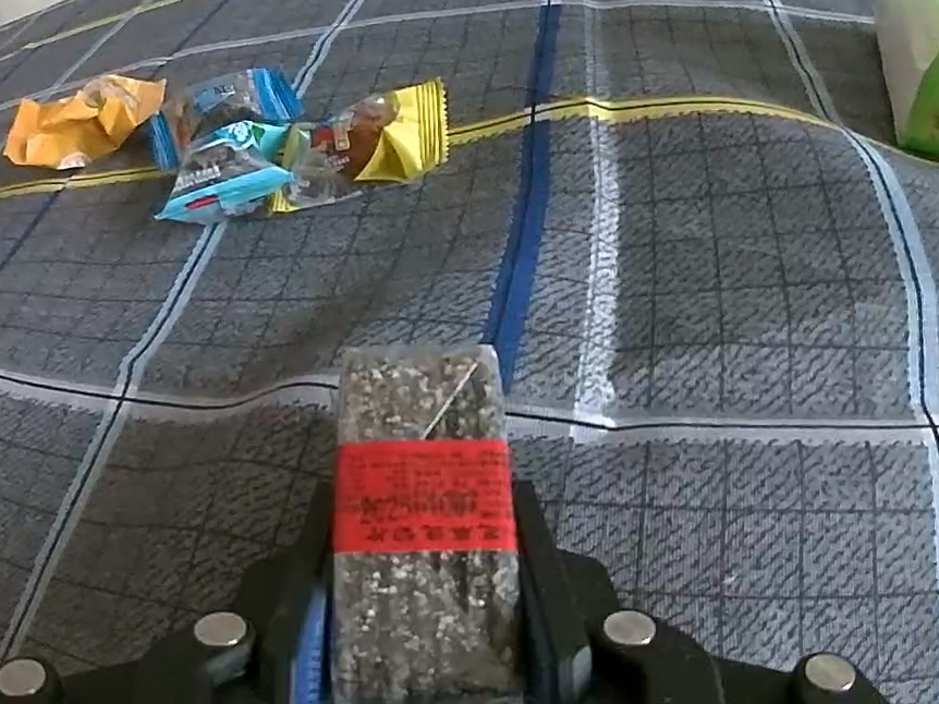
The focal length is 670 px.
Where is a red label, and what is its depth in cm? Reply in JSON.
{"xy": [406, 497], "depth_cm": 9.9}
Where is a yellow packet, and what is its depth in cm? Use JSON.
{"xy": [66, 133], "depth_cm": 25.6}
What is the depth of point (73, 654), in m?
0.13
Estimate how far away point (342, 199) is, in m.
0.21
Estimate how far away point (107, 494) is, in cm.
15.6
